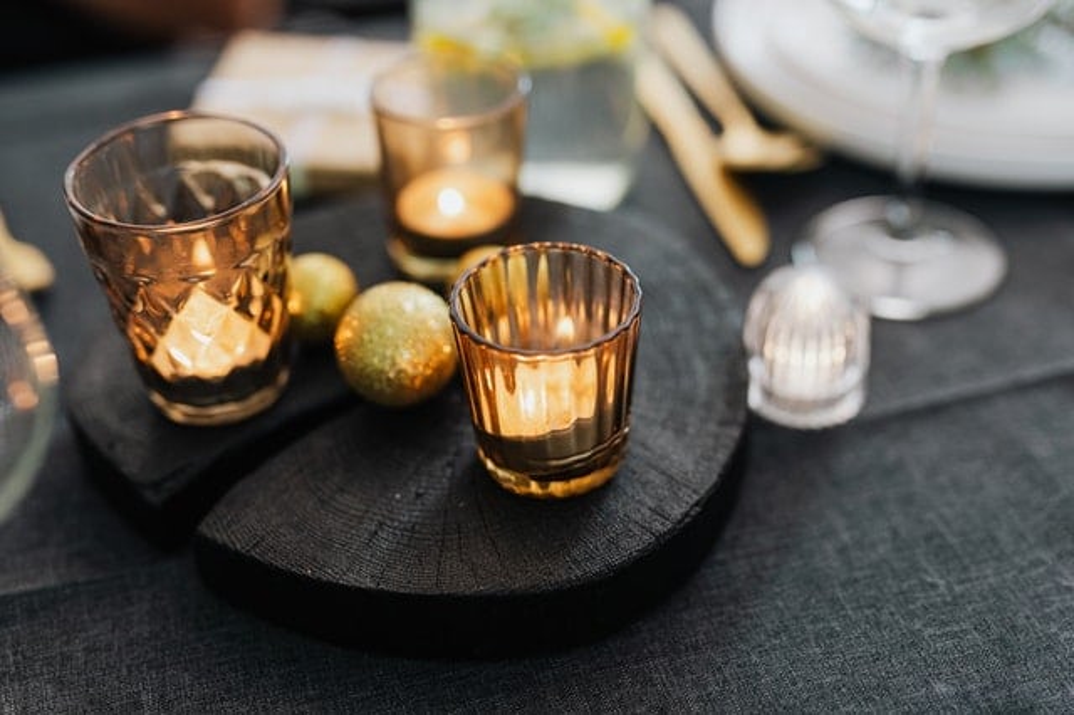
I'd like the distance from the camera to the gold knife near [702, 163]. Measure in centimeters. 83.3 cm
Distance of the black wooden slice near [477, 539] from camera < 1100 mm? yes
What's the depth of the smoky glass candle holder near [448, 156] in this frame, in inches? 27.8 in
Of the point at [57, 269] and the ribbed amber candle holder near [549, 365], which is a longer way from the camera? the point at [57, 269]
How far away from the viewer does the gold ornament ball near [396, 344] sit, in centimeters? 63.4 cm
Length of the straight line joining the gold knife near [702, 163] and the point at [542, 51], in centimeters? 9.7 cm
